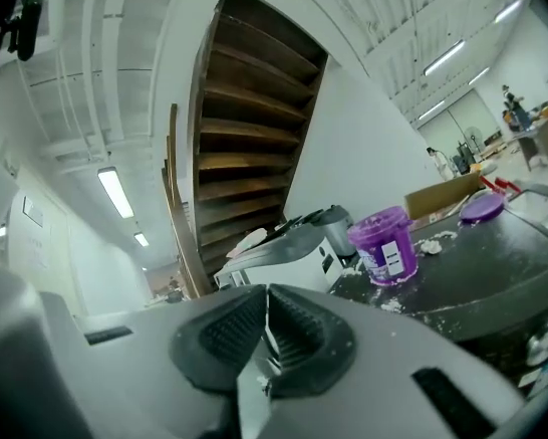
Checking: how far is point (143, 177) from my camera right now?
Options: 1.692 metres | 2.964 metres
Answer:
1.692 metres
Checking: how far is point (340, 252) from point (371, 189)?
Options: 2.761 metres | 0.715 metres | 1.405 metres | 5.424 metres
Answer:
0.715 metres
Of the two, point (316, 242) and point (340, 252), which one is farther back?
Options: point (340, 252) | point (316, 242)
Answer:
point (340, 252)
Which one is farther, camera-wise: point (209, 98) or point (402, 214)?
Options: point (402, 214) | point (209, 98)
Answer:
point (209, 98)
